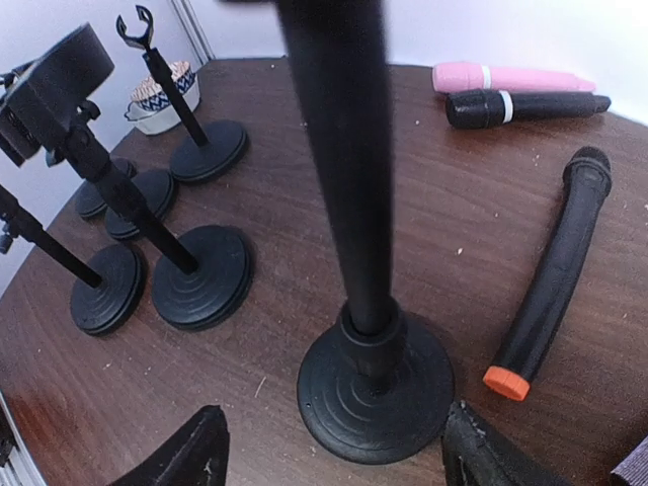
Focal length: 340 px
(1) Sliding the black microphone at x=552, y=273 straight sideways out of the frame, which way is the longer trip, right or left?
Solution: left
(2) Turning the picture 90 degrees clockwise into portrait, which half would hold the pink microphone at x=512, y=77, the bottom or top?
Solution: bottom
(3) For a narrow frame that holds only half the photo, right or left, which half should go in so the pink microphone at x=512, y=77 is included?
Solution: right
(4) If the gripper is at the image centre, which way, right or left, must it move in the image to reach the black microphone at x=552, y=273?
Solution: right
(5) Plotting raw top-origin pixel (x, y) centers on a standard y-up chart, which point sits nearer the chart's bottom, the black microphone at x=552, y=273 or the pink microphone at x=512, y=77?
Solution: the pink microphone
